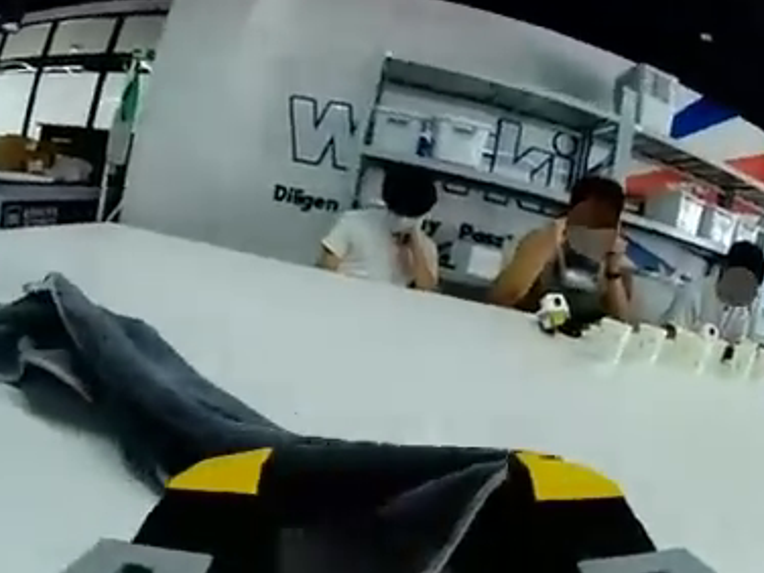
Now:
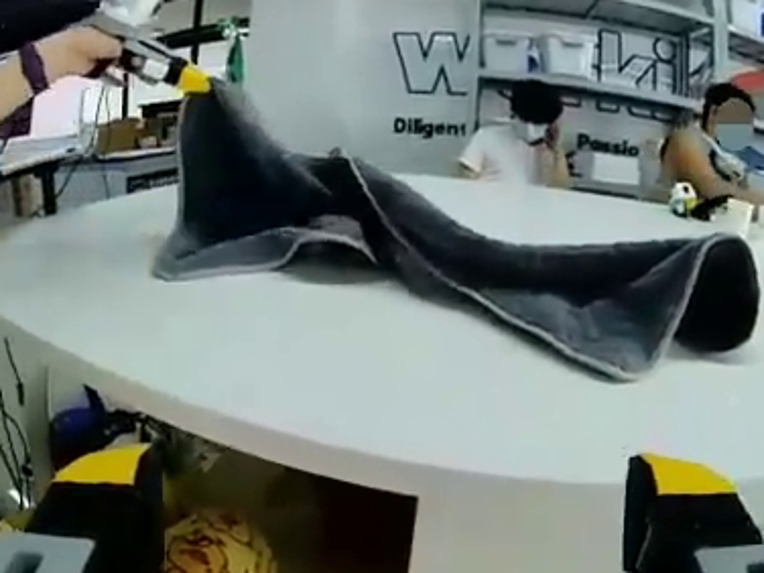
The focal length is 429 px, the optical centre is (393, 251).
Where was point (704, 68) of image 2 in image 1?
[603, 165]
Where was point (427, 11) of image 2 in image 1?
[329, 77]
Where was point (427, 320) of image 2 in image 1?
[116, 501]
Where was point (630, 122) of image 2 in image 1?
[518, 216]
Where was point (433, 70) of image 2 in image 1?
[323, 140]
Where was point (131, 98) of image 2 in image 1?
[34, 110]
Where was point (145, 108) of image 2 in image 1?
[43, 128]
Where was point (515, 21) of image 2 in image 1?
[413, 100]
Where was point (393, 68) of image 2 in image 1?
[283, 132]
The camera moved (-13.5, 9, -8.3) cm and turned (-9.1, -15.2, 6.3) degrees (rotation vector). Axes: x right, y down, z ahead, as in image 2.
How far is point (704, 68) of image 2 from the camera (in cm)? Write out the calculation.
In image 1: (603, 165)
Lens distortion: too large to triangulate
Estimated depth ≈ 229.5 cm
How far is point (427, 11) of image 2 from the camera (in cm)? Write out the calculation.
In image 1: (329, 77)
Lens distortion: too large to triangulate
Estimated depth ≈ 273.6 cm
